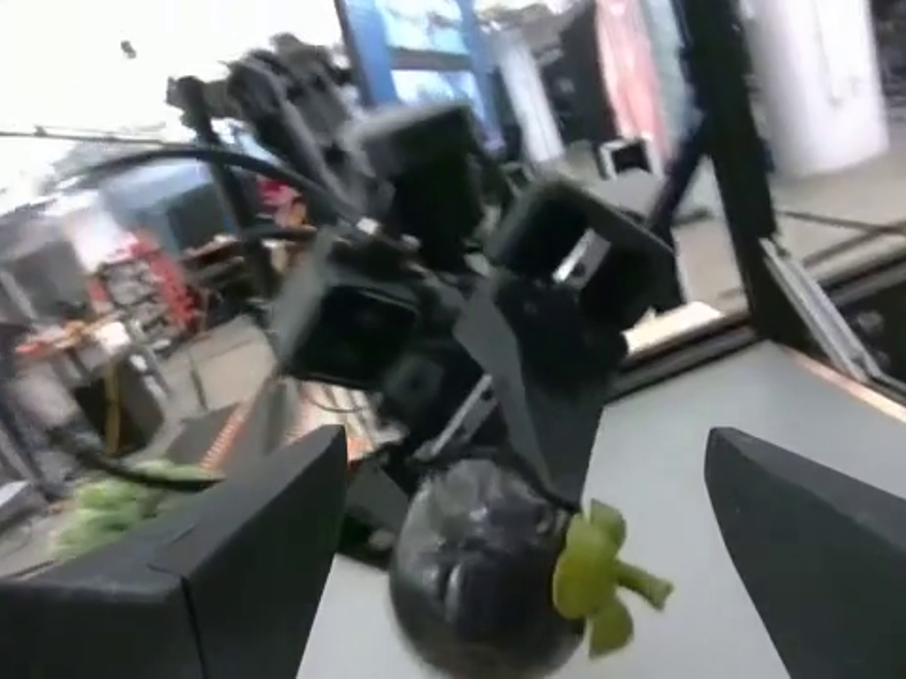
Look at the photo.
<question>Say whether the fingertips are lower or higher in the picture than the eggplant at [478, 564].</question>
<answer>higher</answer>
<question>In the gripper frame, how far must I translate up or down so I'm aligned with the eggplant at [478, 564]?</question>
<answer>down 4.5 cm</answer>
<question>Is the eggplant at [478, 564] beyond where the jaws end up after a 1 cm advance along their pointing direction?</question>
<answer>yes</answer>
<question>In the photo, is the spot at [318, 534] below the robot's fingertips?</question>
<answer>yes</answer>
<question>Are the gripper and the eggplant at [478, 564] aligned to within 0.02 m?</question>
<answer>no</answer>
